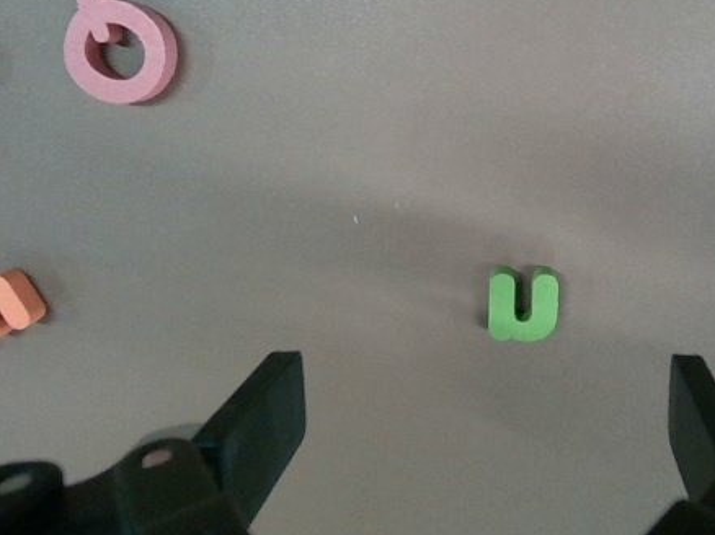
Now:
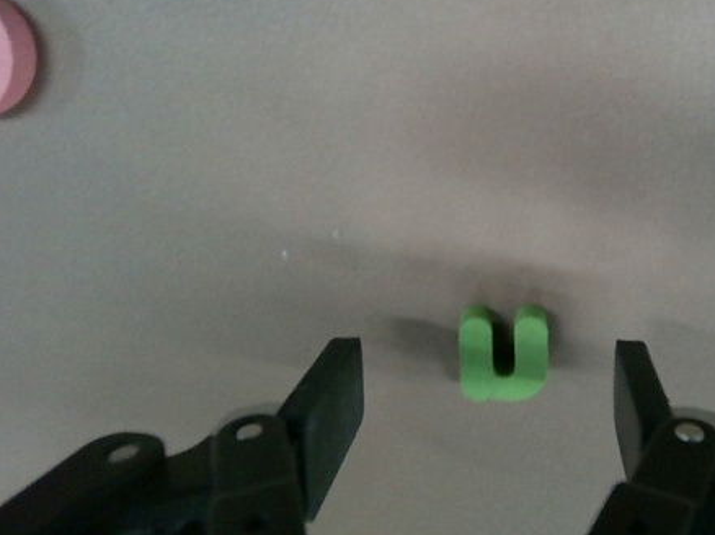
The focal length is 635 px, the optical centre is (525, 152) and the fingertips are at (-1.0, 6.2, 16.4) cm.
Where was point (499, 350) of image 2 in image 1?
[520, 299]
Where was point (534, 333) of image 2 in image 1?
[549, 286]
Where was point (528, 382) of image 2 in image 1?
[542, 325]
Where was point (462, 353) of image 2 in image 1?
[491, 301]
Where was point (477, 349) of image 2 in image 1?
[502, 299]
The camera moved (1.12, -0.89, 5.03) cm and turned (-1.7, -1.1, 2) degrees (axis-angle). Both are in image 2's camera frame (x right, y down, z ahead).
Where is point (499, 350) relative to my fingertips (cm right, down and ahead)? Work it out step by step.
Match in image 1: (520, 299)
Lens distortion: small
With the camera's turn undone = (520, 299) rotated by (1.7, 1.1, -2) degrees = (537, 279)
Shift in y = 279 − 350 = -71 px
Pixels from centre = 279 − 152 = 127 px
Depth = (focal length × move down − pixels from centre × move ahead) / shift = (635 × (-0.89) − 127 × 5.03) / (-71) = (-565.15 − 638.81) / (-71) = -1203.96 / (-71) = 17.0 cm
Right of the camera = (x − centre x) × depth / focal length = (499 − 525) × 17.0 / 635 = -0.7 cm
Down from the camera = (y − centre y) × depth / focal length = (350 − 152) × 17.0 / 635 = 5.3 cm
Offset = (right, down, depth) − fingertips = (-0.7, 5.3, 17.0) − (-1.0, 6.2, 16.4) = (0.3, -0.9, 0.6) cm
Between the fingers? maybe
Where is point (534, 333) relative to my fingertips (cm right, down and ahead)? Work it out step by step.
Match in image 1: (549, 286)
Lens distortion: small
With the camera's turn undone = (549, 286) rotated by (1.7, 1.1, -2) degrees = (565, 265)
Shift in y = 265 − 333 = -68 px
Pixels from centre = 265 − 152 = 113 px
Depth = (focal length × move down − pixels from centre × move ahead) / shift = (635 × (-0.89) − 113 × 5.03) / (-68) = (-565.15 − 568.39) / (-68) = -1133.54 / (-68) = 16.7 cm
Right of the camera = (x − centre x) × depth / focal length = (534 − 525) × 16.7 / 635 = 0.2 cm
Down from the camera = (y − centre y) × depth / focal length = (333 − 152) × 16.7 / 635 = 4.8 cm
Offset = (right, down, depth) − fingertips = (0.2, 4.8, 16.7) − (-1.0, 6.2, 16.4) = (1.2, -1.4, 0.3) cm
Between the fingers? maybe
